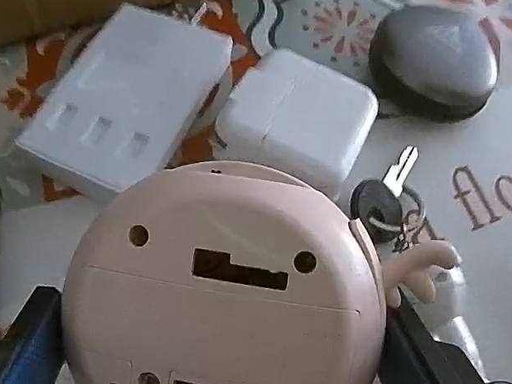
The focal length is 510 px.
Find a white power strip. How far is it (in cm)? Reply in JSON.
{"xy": [128, 98], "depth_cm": 17.0}
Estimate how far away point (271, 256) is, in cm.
9.4
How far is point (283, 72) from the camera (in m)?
0.164
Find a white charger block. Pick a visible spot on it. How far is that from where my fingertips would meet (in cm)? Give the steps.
Where the fingertips would meet: at (215, 296), depth: about 13.1 cm
White charger block: at (297, 122), depth: about 15.4 cm
Ahead = object depth - fingertip depth = 15.4 - 13.1 = 2.3 cm
Right of the fingertips: about 2.5 cm
Down from the fingertips: about -4.7 cm
Total distance = sqrt(ahead^2 + right^2 + down^2) = sqrt(2.3^2 + 2.5^2 + (-4.7)^2) = 5.8 cm
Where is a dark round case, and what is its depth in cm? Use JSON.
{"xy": [434, 52], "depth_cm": 17.8}
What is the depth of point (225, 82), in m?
0.197
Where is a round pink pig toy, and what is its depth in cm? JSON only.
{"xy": [223, 317], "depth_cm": 9.3}
